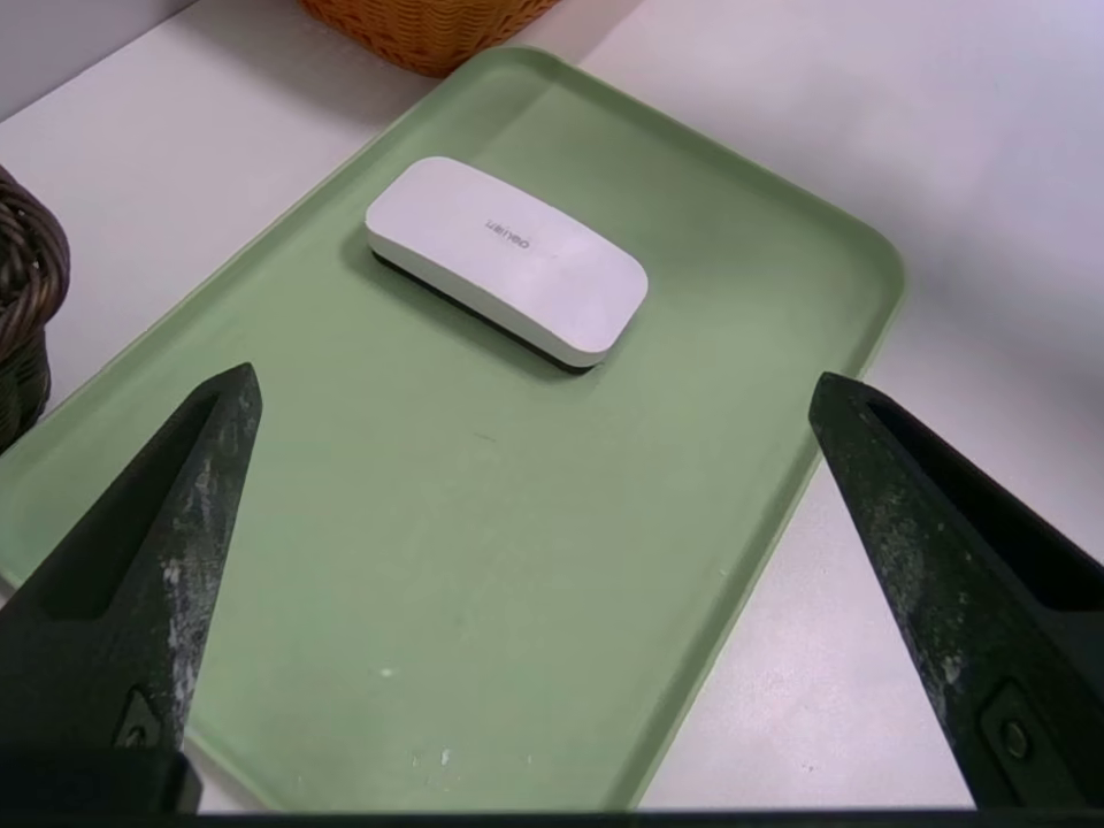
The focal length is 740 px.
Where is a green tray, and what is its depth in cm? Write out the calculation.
Pixel: (511, 519)
Opposite edges: (179, 305), (739, 608)
Size in the image = sqrt((739 - 179)**2 + (608 - 305)**2) = 637 px
Physical size ~ 27.2 cm
Distance from the camera = focal length * physical size / size in the image = 740 * 27.2 / 637 = 31.6 cm
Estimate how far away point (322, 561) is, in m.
0.290
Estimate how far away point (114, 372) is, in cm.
31.3
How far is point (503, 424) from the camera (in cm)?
32.5
